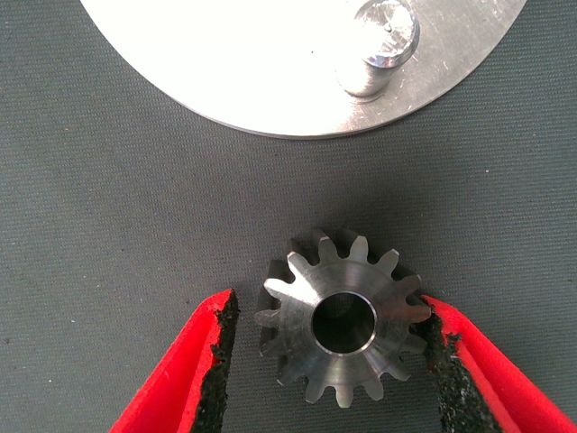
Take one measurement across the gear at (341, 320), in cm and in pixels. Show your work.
Real size ≈ 3.5 cm
Endpoints: (332, 386), (354, 238)
Size in pixels = √((354 − 332)² + (386 − 238)²) = 150 px
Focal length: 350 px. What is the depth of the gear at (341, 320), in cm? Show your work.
Distance from the camera = focal length × real size ÷ size in pixels = 350 × 3.5 ÷ 150 = 8.2 cm
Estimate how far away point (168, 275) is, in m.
0.105
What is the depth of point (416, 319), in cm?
8.4
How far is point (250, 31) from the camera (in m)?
0.095
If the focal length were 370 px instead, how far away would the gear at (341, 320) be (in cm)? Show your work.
Distance from the camera = focal length × real size ÷ size in pixels = 370 × 3.5 ÷ 150 = 8.6 cm
